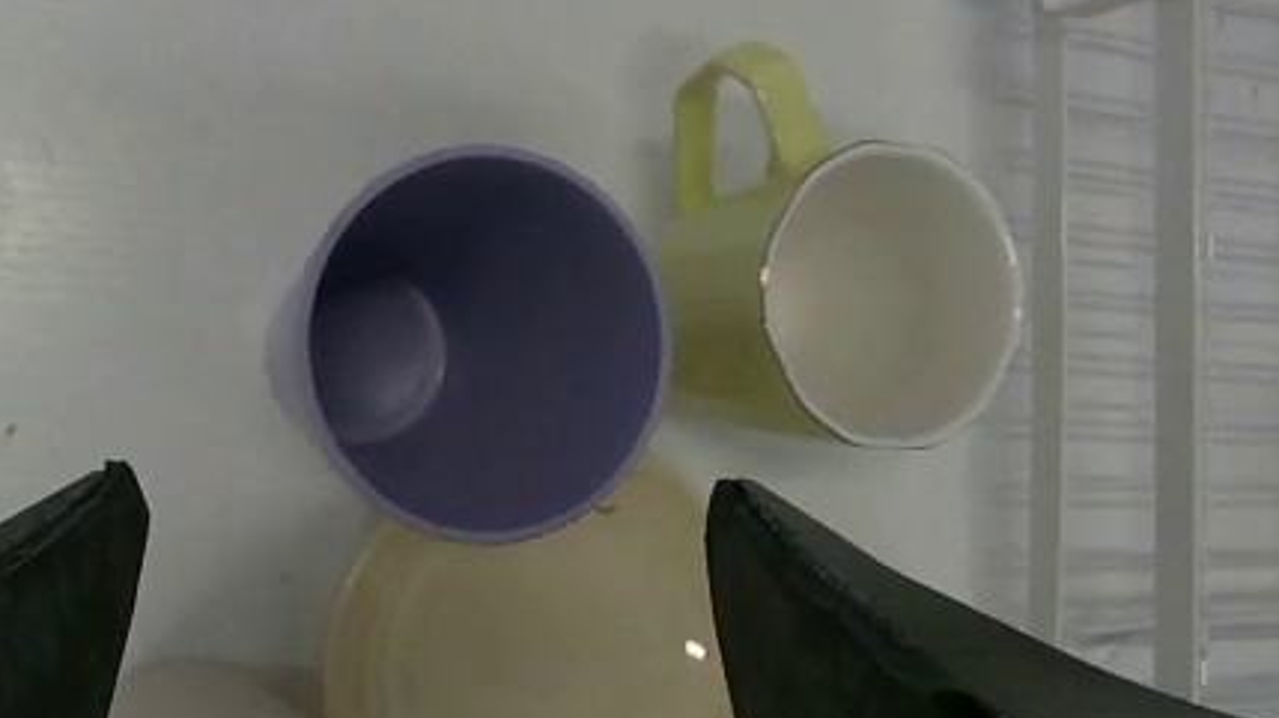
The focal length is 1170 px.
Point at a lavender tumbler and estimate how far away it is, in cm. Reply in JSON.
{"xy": [466, 350], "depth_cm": 36.4}
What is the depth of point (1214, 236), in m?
0.498
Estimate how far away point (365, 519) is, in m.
0.376
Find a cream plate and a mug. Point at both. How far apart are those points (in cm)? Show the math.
Cream plate: pixel (535, 686), depth: about 39.2 cm
Mug: pixel (845, 293), depth: about 35.3 cm
Offset in the image plane: about 15.9 cm
Depth offset = 39.2 - 35.3 = 3.9 cm
Total distance = sqrt(offset in the image plane^2 + depth offset^2) = sqrt(15.9^2 + 3.9^2) = 16.4 cm
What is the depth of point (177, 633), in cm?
35.7
